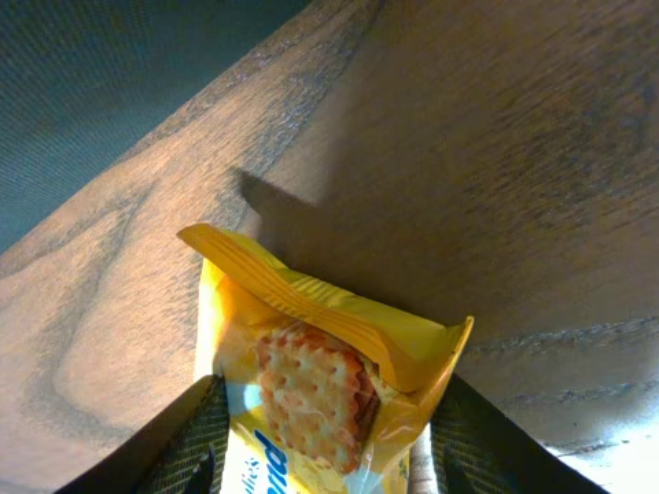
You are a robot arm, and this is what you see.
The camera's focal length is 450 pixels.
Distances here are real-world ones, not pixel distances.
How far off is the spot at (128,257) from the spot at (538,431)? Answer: Roughly 11.2 cm.
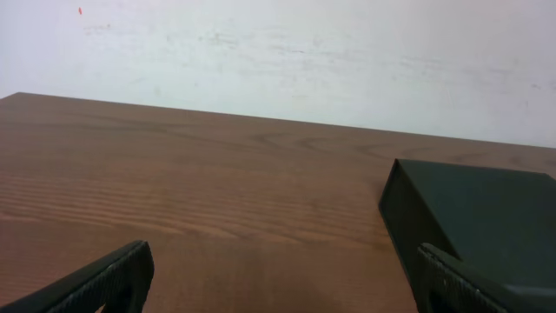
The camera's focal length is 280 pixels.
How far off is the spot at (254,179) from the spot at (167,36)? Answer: Roughly 36.5 cm.
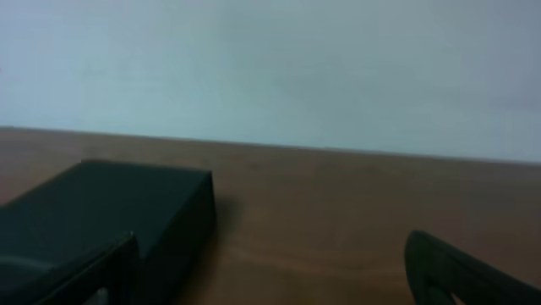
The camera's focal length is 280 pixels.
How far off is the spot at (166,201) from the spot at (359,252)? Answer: Roughly 24.4 cm.
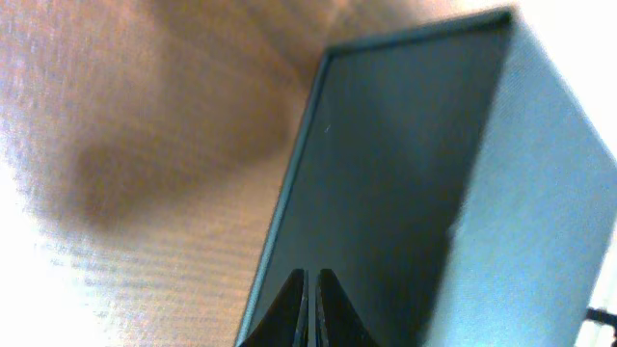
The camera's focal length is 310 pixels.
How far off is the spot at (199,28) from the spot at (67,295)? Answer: Roughly 10.2 cm.
